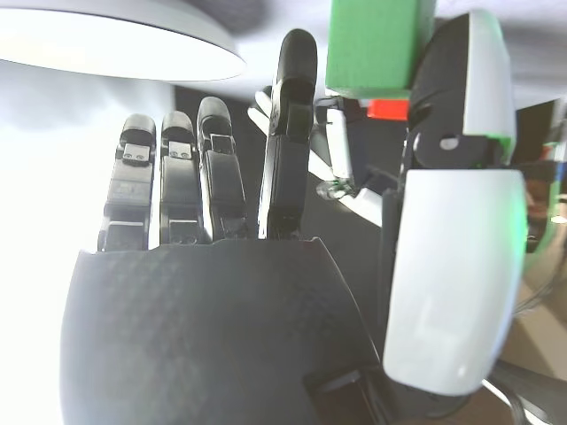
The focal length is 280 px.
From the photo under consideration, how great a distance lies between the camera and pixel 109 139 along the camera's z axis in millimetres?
446

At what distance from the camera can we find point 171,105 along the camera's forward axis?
0.511m

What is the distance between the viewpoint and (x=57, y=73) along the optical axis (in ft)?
1.224

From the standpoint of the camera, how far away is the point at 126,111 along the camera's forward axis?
45.6 centimetres

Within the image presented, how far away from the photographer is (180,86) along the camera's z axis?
518 mm

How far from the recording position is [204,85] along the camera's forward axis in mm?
505
